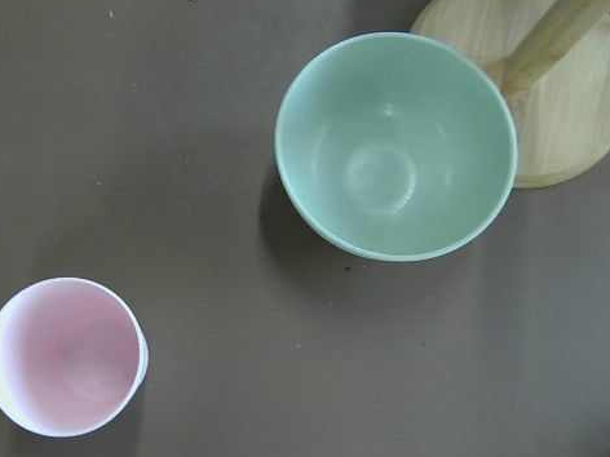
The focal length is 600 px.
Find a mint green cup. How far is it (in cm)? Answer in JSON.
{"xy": [398, 145], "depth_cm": 38.0}
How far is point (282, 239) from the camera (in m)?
0.383
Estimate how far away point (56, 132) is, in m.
0.395
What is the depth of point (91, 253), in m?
0.382
